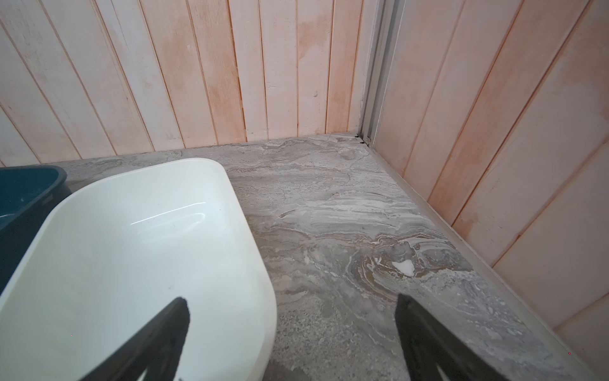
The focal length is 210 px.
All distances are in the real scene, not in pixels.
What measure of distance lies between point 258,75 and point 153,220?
313 mm

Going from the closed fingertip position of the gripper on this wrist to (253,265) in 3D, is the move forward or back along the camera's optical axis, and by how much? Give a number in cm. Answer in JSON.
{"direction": "forward", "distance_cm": 6.8}

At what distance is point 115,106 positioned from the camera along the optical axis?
16.35 inches

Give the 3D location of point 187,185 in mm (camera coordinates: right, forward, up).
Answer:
(-133, 279, 0)

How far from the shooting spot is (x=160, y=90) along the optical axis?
413mm

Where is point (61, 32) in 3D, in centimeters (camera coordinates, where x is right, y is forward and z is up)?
(-37.3, 34.8, 23.6)

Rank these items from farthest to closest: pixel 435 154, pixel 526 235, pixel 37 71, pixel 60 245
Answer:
pixel 37 71, pixel 435 154, pixel 526 235, pixel 60 245

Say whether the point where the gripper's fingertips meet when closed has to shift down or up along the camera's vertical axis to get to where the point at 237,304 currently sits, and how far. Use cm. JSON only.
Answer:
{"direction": "down", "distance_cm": 5.1}

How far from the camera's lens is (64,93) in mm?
391

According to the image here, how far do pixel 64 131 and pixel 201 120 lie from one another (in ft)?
0.86

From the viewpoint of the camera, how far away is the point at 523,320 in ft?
0.61

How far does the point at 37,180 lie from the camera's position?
10.62 inches

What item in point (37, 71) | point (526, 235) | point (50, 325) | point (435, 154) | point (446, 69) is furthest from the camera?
point (37, 71)

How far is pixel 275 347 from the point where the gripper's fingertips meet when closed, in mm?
106

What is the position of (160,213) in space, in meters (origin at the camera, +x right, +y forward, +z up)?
(-0.167, 0.278, -0.034)

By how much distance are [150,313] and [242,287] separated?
8.2 cm

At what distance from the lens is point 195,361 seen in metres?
0.16

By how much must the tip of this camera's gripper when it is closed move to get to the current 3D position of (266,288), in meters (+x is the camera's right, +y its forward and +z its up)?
(-0.014, 0.045, -0.012)

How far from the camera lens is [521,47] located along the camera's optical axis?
22.5cm

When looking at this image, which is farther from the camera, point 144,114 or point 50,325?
point 144,114

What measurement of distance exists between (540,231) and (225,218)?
13.71 inches

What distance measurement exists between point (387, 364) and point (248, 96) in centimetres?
44.2

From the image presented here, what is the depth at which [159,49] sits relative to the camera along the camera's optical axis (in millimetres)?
381

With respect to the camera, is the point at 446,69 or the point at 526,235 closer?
the point at 526,235

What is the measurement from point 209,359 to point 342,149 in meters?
0.36

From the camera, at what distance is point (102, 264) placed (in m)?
0.22

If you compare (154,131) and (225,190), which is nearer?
(225,190)
